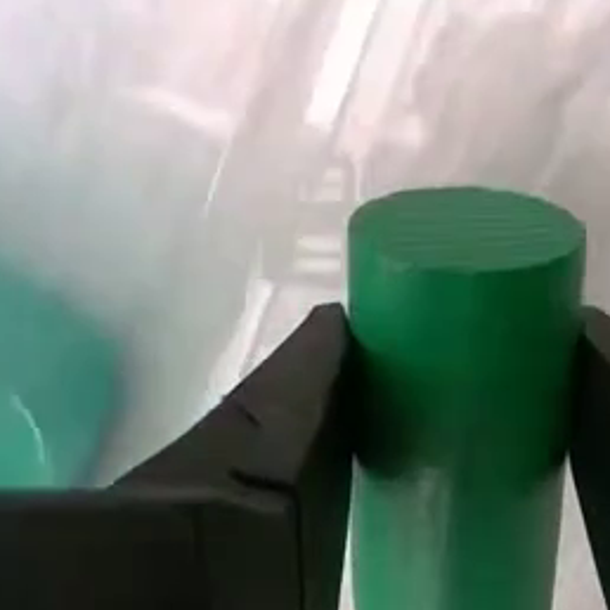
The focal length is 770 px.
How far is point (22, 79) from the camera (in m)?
0.168
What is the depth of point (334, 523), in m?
0.083
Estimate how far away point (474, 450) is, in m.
0.086
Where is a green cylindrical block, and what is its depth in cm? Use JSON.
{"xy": [466, 256], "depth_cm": 8.5}
